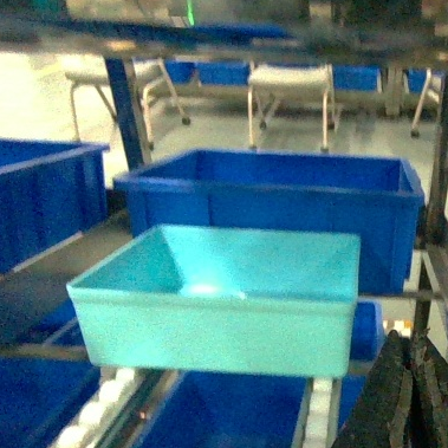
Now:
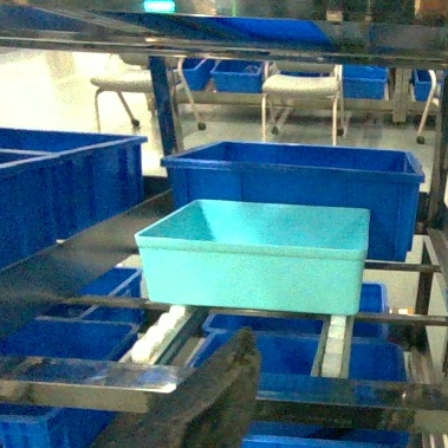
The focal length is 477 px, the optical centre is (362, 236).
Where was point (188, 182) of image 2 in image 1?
[147, 205]
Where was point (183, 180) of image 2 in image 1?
[141, 203]
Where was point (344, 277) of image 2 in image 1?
[330, 333]
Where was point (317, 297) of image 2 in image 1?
[296, 356]
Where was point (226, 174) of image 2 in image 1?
[189, 196]
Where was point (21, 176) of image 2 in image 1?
out of view
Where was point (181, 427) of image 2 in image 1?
on the gripper
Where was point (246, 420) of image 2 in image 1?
on the gripper
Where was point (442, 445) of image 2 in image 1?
out of view
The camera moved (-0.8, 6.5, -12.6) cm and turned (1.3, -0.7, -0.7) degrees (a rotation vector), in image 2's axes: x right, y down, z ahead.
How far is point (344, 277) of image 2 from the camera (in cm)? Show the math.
Same point in image 1: (330, 333)
Lens distortion: small
Without the rotation = (330, 333) rotated by (-1.3, 0.7, 0.7) degrees = (334, 344)
Shift in y = 344 - 277 = 67 px
Pixels from centre = 344 - 236 = 108 px
Depth = (focal length · move down - pixels from centre · move ahead) / shift = (477 · 6.5 - 108 · (-12.6)) / 67 = (3100.5 - (-1360.8)) / 67 = 4461.3 / 67 = 66.6 cm
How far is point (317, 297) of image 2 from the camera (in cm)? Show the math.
Same point in image 1: (296, 356)
Lens distortion: small
Without the rotation = (296, 356) rotated by (-1.3, 0.7, 0.7) degrees = (300, 367)
Shift in y = 367 - 297 = 70 px
Pixels from centre = 367 - 236 = 131 px
Depth = (focal length · move down - pixels from centre · move ahead) / shift = (477 · 6.5 - 131 · (-12.6)) / 70 = (3100.5 - (-1650.6)) / 70 = 4751.1 / 70 = 67.9 cm
